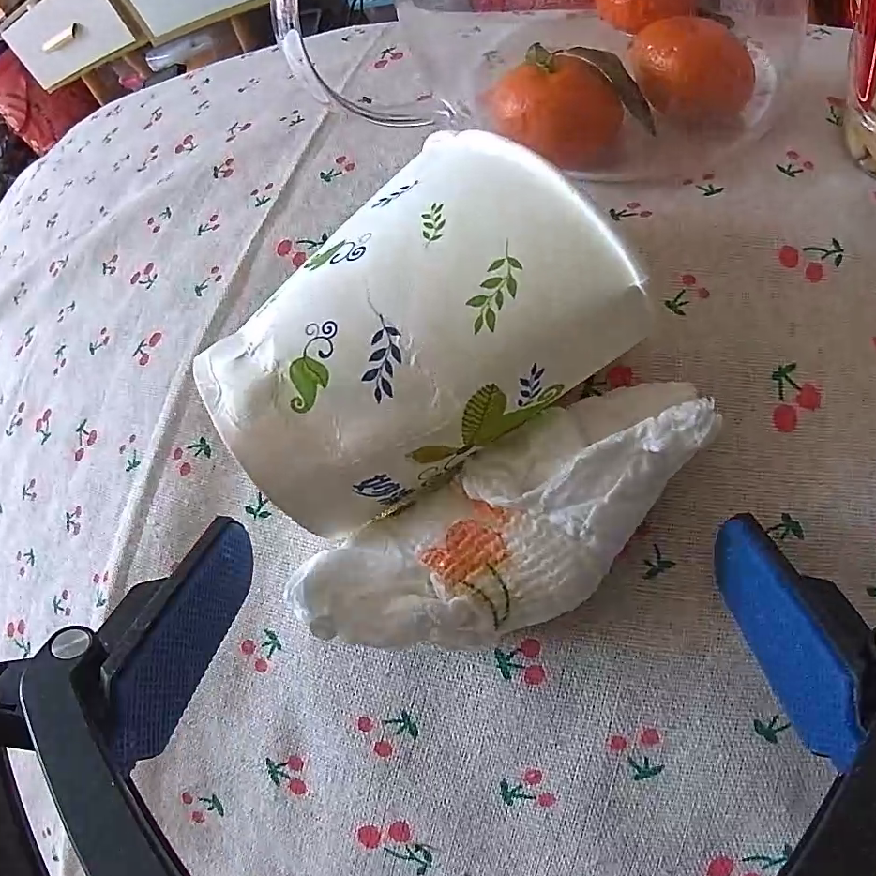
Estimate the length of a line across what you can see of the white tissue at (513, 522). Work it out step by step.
Real span ≈ 3.4 cm
Endpoints: (472, 456), (568, 610)
Span in the image = √((568 - 472)² + (610 - 456)²) = 181 px
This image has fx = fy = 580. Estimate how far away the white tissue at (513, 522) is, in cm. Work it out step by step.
Distance = focal length · real span / span in the image = 580 · 3.4 / 181 = 10.9 cm
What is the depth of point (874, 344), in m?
0.122
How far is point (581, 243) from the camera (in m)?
0.096
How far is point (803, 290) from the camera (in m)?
0.134
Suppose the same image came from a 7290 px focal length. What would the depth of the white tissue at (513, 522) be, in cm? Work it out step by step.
Distance = focal length · real span / span in the image = 7290 · 3.4 / 181 = 136.9 cm
